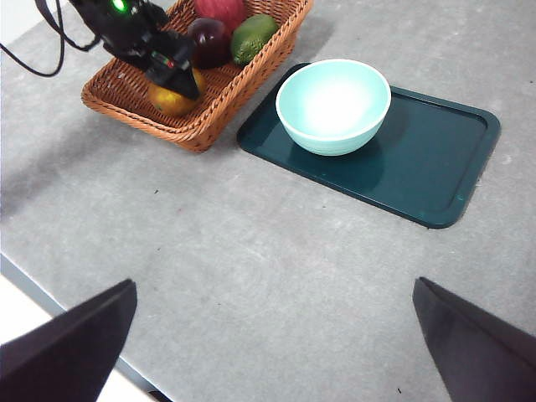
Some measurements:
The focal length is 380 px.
Operator: Based on the wrist camera, what up or down move of the end effector aligns it with the teal bowl seen at (333, 102)?
Robot: 1.8 centimeters up
Operator: Fingertips to the dark tray seen at (421, 165), what's the distance?
Robot: about 32.5 centimeters
Operator: What side-to-side motion aligns the claw with the teal bowl seen at (333, 102)?
Robot: 7.0 centimeters right
Operator: how far till the fingertips are even with the teal bowl seen at (333, 102)
Robot: about 35.6 centimeters
